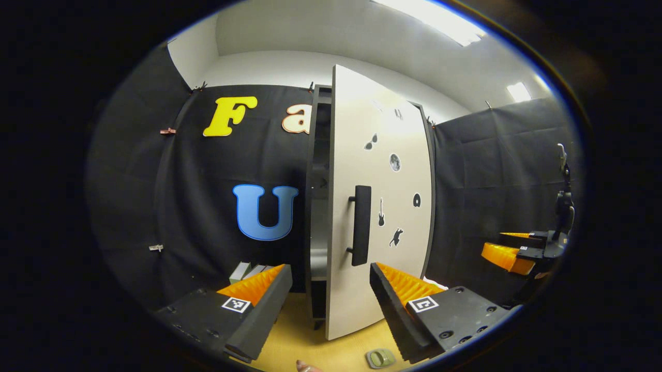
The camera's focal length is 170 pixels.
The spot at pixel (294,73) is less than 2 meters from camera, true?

yes

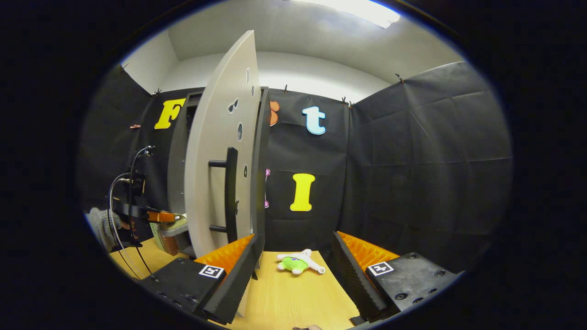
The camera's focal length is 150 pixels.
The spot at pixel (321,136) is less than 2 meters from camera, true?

yes

